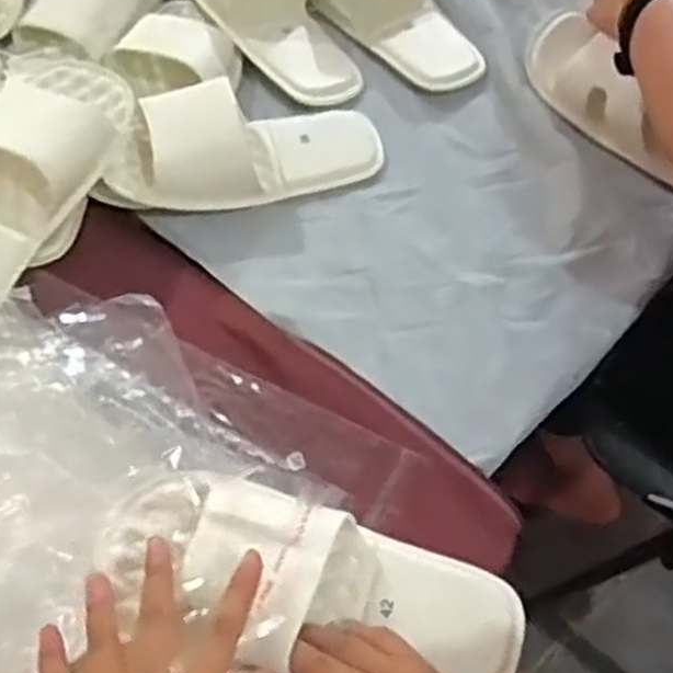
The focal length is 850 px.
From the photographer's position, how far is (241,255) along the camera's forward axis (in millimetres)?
684

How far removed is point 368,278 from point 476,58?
24.0cm

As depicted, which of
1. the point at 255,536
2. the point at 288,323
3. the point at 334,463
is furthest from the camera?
the point at 288,323

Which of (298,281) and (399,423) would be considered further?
(298,281)

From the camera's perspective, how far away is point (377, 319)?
662 mm

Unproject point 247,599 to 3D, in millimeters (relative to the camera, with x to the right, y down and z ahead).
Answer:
(-43, 126, 400)

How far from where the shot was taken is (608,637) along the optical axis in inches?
43.15

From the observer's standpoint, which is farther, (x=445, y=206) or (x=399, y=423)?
(x=445, y=206)

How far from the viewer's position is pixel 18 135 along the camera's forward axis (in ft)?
2.073

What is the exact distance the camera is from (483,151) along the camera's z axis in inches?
28.54

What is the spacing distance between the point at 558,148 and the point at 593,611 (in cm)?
68.0

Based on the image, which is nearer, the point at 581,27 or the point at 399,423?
the point at 399,423

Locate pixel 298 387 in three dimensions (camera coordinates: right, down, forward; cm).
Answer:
(-2.6, 3.9, 62.2)

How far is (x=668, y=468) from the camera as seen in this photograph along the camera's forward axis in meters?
0.789

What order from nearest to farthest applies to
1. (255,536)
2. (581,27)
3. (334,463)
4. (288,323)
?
1. (255,536)
2. (334,463)
3. (288,323)
4. (581,27)

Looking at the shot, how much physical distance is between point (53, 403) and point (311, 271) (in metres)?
0.220

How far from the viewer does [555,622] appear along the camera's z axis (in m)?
1.121

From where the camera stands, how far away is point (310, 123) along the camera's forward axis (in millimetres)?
735

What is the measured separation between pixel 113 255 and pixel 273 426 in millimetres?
190

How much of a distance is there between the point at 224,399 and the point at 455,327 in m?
0.183

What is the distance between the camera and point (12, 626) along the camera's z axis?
18.57 inches

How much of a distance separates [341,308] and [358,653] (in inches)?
12.02

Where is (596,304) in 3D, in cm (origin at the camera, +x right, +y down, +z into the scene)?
(20.3, -2.4, 66.0)
